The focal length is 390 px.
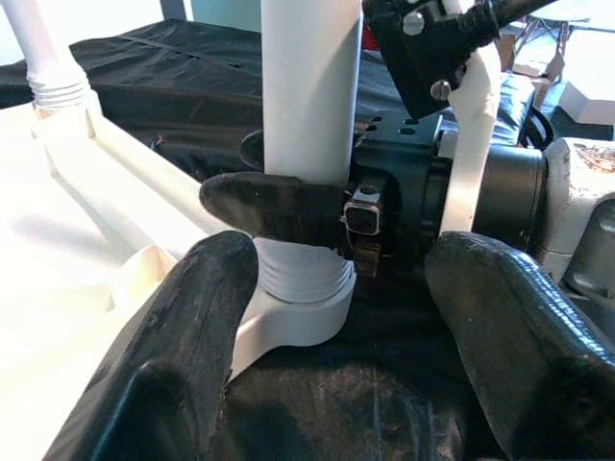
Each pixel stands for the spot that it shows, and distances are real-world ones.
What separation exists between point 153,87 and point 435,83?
34.0 centimetres

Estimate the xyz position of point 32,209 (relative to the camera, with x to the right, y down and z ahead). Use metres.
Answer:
(-0.166, -0.011, 0.226)

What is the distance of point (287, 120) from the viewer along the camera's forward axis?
0.12m

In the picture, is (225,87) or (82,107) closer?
(82,107)

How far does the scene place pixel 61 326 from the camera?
0.520 feet

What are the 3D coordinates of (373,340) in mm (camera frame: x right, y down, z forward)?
(29, 53, 182)

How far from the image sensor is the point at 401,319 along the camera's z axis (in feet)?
0.63

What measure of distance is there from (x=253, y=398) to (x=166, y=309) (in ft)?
0.36

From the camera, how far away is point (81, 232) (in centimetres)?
20.9

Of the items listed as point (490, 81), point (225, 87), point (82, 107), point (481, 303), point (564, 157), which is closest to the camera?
point (481, 303)

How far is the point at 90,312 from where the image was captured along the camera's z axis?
165 mm

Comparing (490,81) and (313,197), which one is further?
(313,197)

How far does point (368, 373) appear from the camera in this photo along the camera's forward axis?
17.0cm

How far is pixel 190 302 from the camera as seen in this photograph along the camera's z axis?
6.6 centimetres

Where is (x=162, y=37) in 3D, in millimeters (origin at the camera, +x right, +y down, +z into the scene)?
(-219, -278, 562)

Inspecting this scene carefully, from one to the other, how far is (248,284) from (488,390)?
5.9cm

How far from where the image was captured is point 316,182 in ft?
0.43

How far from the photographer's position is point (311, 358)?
6.84 inches

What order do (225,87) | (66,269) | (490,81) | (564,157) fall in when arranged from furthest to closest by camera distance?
(225,87) > (66,269) > (564,157) > (490,81)

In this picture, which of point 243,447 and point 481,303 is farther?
point 243,447

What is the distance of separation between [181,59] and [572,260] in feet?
1.60

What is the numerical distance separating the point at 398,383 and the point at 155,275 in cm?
11.8

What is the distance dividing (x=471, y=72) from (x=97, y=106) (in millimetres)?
303
